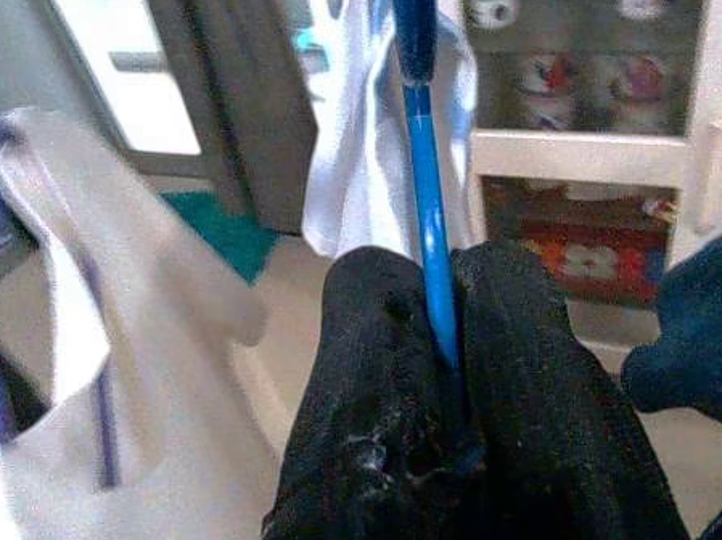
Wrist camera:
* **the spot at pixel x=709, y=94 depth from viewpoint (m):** 0.663
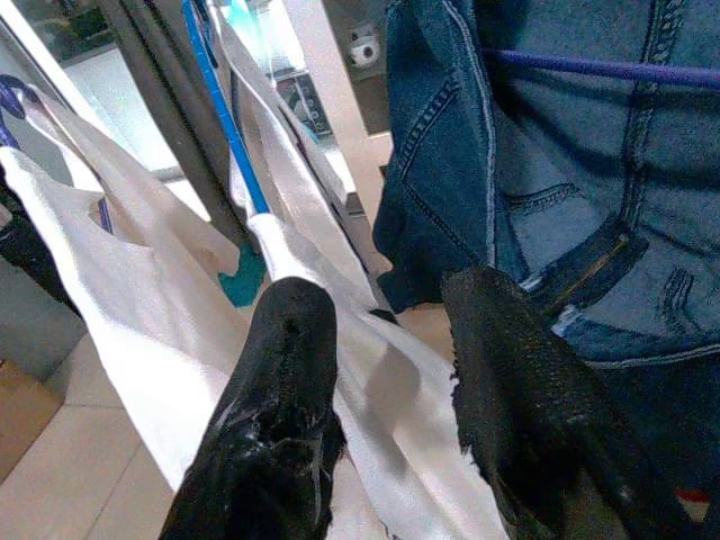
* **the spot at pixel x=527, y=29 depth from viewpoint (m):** 0.218
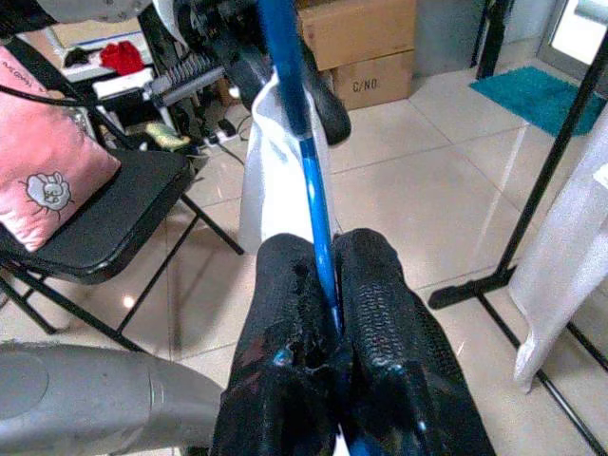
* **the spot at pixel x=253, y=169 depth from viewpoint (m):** 0.165
